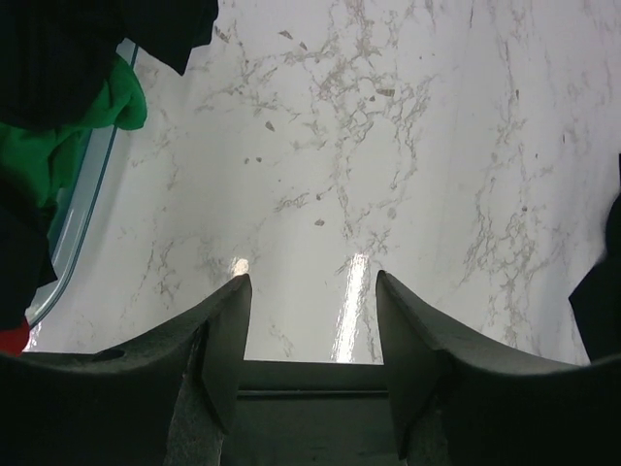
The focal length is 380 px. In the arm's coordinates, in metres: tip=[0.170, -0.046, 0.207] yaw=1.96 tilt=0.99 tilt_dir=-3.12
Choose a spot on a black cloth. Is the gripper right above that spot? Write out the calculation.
Black cloth: pixel (26, 271)
Going straight down, the gripper lands at: (203, 260)
Offset right in the picture ≈ -0.108 m
Offset up in the picture ≈ 0.002 m
Picture right, in the arm's axes = (cos(yaw), sin(yaw)) = (cos(1.96), sin(1.96)) = (-0.379, 0.925)
Picture up, in the arm's axes = (-sin(yaw), cos(yaw)) = (-0.925, -0.379)
Move = offset right * picture right + offset up * picture up = -0.108 * (-0.379, 0.925) + 0.002 * (-0.925, -0.379) = (0.039, -0.101) m
Target = tip + move = (0.170, -0.046) + (0.039, -0.101) = (0.209, -0.147) m
Distance to move = sqrt(0.039^2 + (-0.101)^2) = 0.108 m
Lined up (within 0.02 m)? 0.108 >= 0.02, so no
